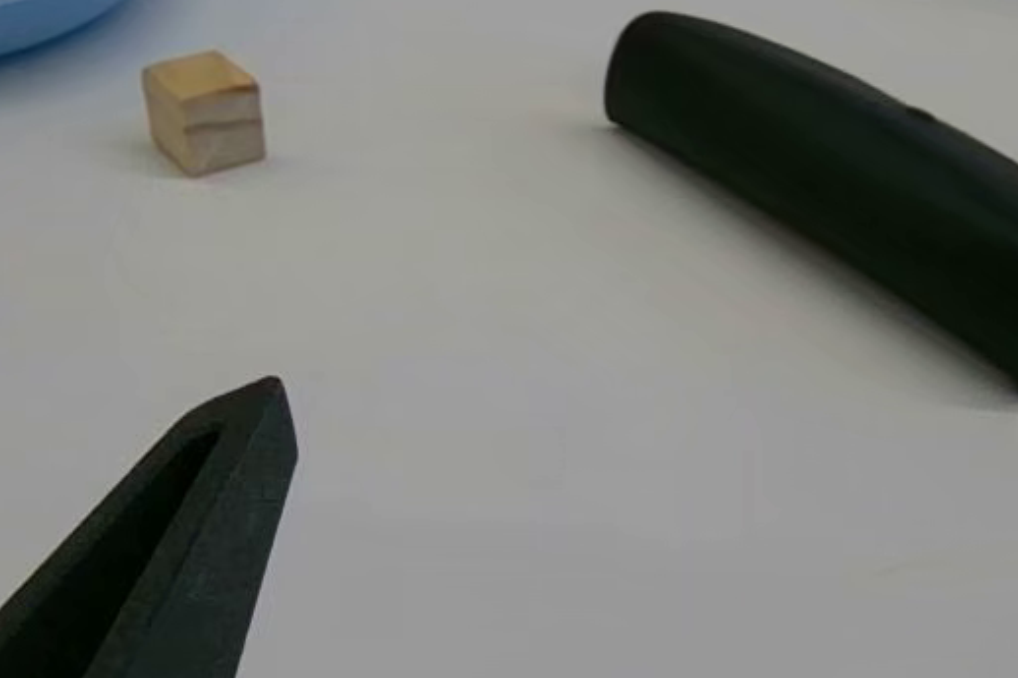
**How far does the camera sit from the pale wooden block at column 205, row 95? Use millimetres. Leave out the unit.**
369

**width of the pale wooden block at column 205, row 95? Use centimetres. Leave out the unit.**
3.4

